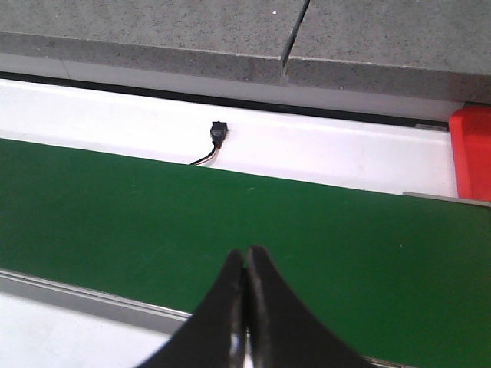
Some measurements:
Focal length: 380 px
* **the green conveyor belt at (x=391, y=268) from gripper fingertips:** 0.226 m
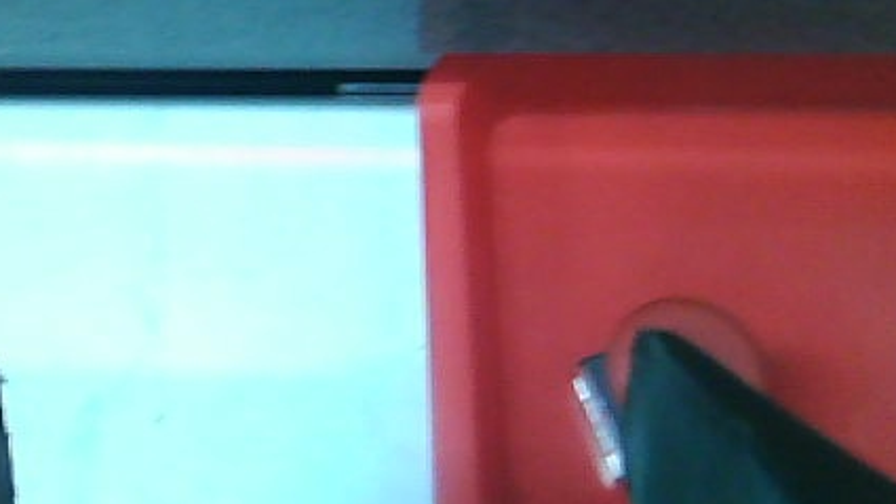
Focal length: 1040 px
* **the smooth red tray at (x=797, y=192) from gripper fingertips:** 0.283 m
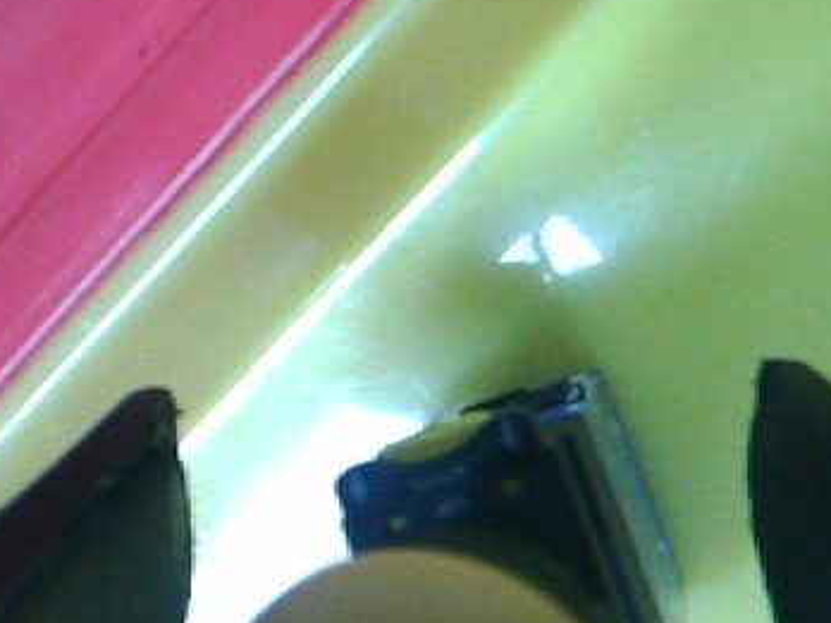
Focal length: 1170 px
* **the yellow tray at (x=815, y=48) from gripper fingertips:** 0.074 m
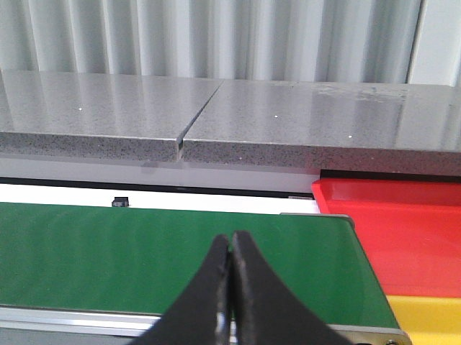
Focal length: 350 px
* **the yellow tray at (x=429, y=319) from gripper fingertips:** 0.297 m
